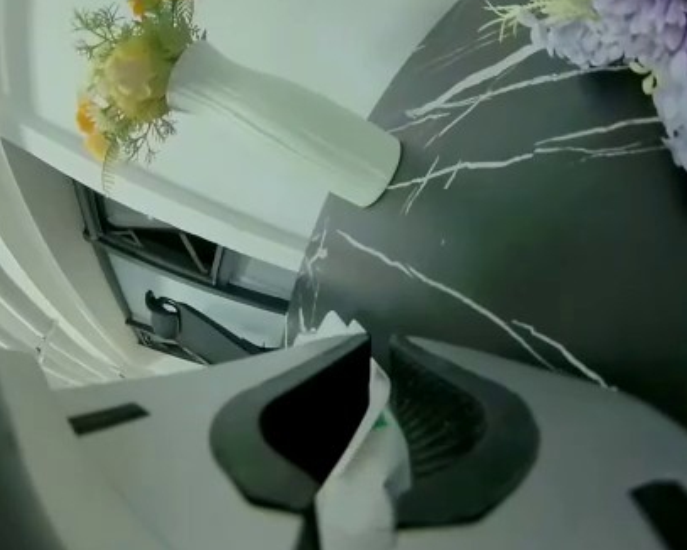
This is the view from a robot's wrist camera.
<question>Which of the spot at pixel (x=473, y=336) and the spot at pixel (x=281, y=247) is at the greater distance from the camera? Tell me briefly.</question>
<answer>The spot at pixel (x=281, y=247).</answer>
<question>Work out how far the spot at pixel (x=281, y=247) is from the spot at pixel (x=384, y=262). Tell me briefly.</question>
<answer>roughly 0.574 m</answer>
<question>In this picture, how far from the camera is the spot at pixel (x=517, y=201)? Tell me briefly.</question>
<answer>I'd say 0.107 m.</answer>
<question>Depth order question: does the spot at pixel (x=188, y=346) come after the spot at pixel (x=335, y=88) going away from the camera?</question>
<answer>yep</answer>
<question>Along the viewing direction, how far away is the spot at pixel (x=384, y=262)? Tell me briefly.</question>
<answer>Somewhere near 0.219 m.</answer>
